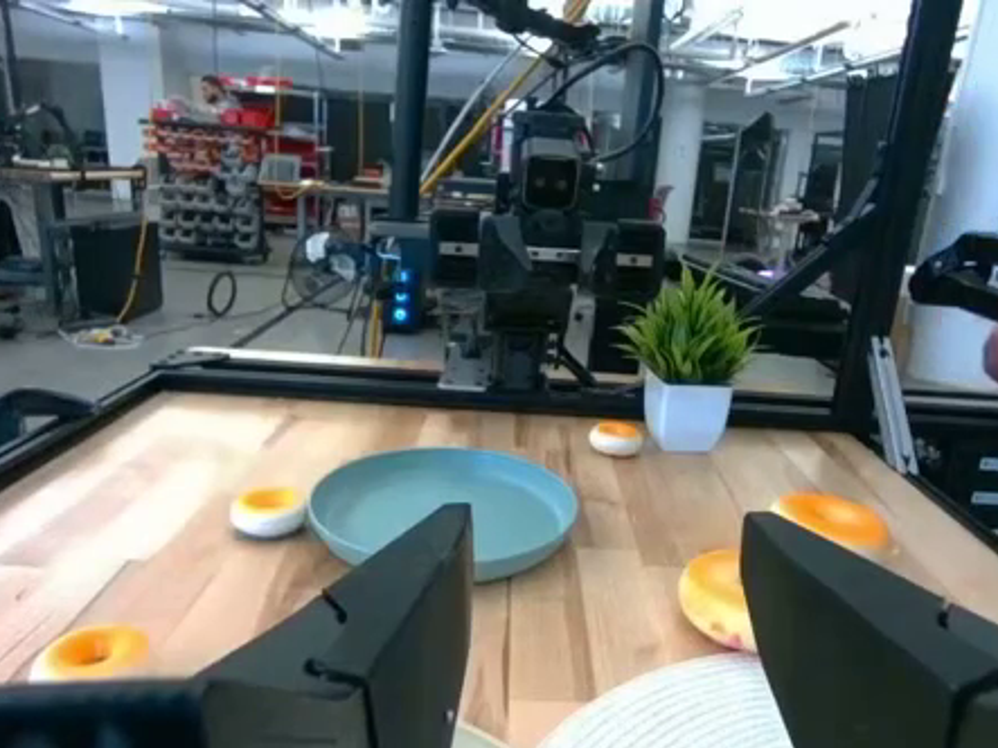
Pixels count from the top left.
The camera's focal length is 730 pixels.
how far left or right do the fingers have to go to be in line with the teal plate seen at (372, 499)
Measure in centimetres. Digits only. Use signs: + is left. 13.7
Q: lateral offset of the orange donut seen at (832, 517) from the end effector's fingertips. Measure in centimetres. Digits only. Positive means left. -17.0
How far to go forward till I'm level with the orange donut seen at (832, 517) in centimetres? Digits only. 32.2
How far is it, along the gripper's heading, from the fingertips to the teal plate seen at (372, 499) in centimetres? Digits only. 36.5
